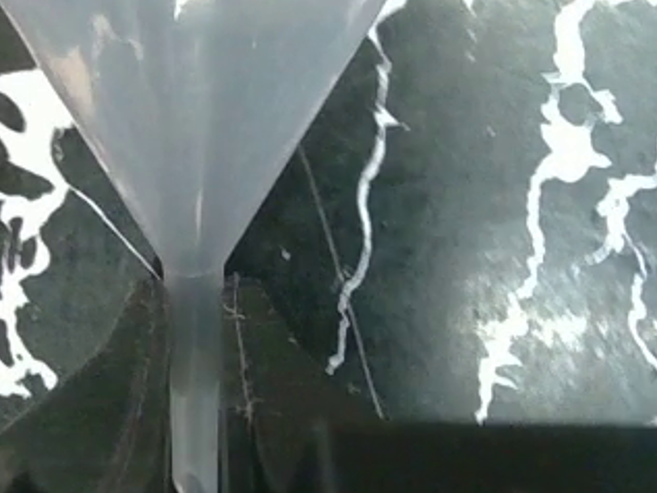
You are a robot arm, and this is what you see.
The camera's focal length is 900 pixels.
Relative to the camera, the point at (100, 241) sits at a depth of 15.3 centimetres.
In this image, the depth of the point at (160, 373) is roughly 10.0 centimetres.
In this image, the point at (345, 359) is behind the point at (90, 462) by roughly 8.1 centimetres.
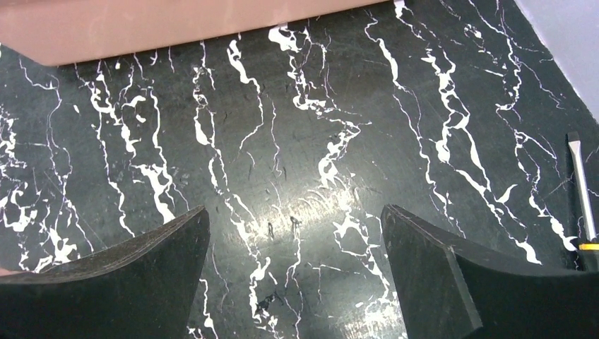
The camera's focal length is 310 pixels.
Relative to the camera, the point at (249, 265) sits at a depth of 26.1 centimetres.
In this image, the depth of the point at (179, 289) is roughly 11.1 centimetres.
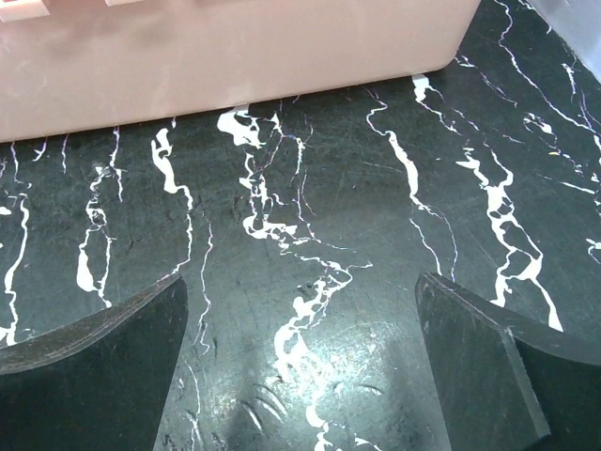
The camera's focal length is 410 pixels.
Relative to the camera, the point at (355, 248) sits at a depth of 22.7 centimetres.
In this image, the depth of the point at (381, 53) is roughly 24.7 centimetres.
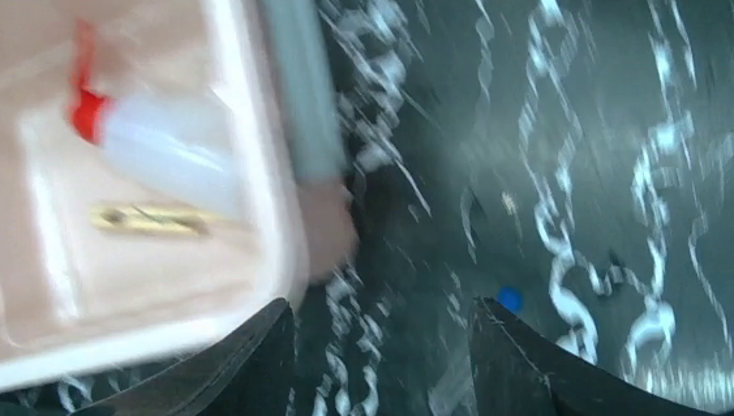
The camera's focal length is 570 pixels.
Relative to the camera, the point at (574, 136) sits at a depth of 31.0 centimetres.
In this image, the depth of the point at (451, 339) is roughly 32.7 centimetres.
